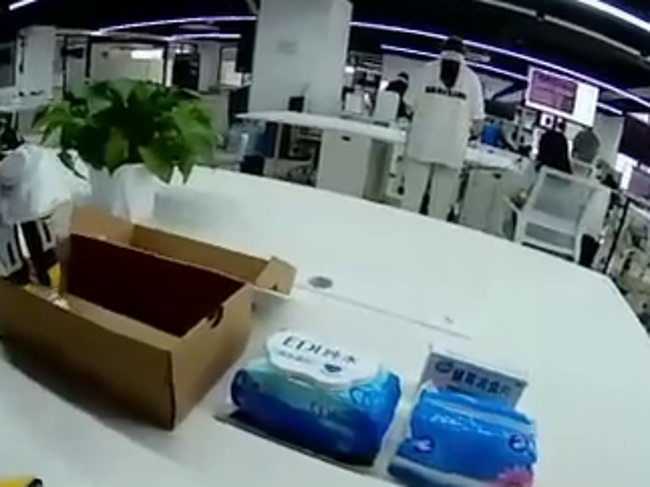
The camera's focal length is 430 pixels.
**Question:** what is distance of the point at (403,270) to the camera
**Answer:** Depth: 787 mm.

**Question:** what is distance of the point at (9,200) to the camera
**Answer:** Depth: 312 mm.

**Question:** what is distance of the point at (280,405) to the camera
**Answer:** Depth: 359 mm.

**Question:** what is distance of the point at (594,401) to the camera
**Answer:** Depth: 479 mm.

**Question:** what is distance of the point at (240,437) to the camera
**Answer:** Depth: 353 mm.

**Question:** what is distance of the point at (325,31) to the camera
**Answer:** Depth: 5291 mm.

